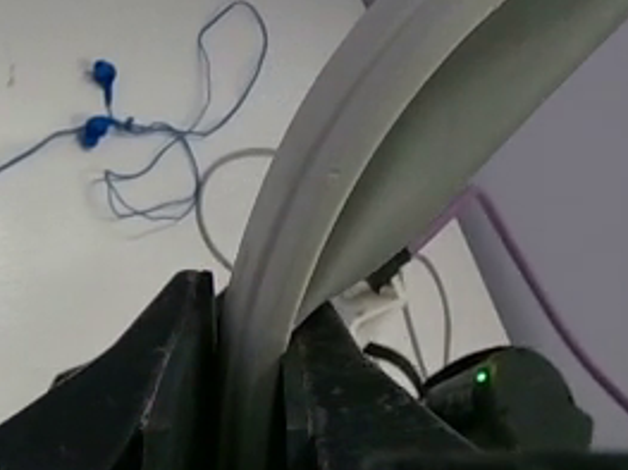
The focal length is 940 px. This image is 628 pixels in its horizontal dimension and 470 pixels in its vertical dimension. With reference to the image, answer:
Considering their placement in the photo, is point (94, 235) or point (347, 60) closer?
point (347, 60)

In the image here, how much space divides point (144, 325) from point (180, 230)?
1.891 ft

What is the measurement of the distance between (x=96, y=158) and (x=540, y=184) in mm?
453

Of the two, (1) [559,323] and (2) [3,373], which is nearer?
(2) [3,373]

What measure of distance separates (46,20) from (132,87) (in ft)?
0.263

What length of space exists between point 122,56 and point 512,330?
489 millimetres

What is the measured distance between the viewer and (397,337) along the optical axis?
32.37 inches

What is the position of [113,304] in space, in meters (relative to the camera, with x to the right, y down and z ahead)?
(-0.135, 0.046, 0.624)

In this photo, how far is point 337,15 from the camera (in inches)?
36.79

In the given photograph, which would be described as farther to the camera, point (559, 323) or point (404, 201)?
point (559, 323)

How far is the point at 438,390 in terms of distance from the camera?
44.9 centimetres

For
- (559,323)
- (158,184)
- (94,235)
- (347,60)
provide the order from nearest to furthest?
(347,60) → (94,235) → (158,184) → (559,323)

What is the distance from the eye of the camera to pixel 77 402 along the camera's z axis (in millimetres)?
92

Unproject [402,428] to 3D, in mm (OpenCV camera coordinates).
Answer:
(8, 17, 85)

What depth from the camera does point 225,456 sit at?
0.115 metres

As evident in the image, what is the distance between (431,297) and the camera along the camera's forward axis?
0.879 m

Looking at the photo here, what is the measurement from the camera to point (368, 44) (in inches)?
4.36

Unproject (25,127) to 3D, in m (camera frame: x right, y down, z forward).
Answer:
(-0.195, -0.073, 0.621)

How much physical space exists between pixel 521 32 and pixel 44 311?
51.1 cm

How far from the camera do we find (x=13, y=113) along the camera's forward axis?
0.618 meters

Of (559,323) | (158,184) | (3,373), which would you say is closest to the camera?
(3,373)

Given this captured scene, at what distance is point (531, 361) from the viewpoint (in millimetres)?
449

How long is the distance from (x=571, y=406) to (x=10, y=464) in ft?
1.340
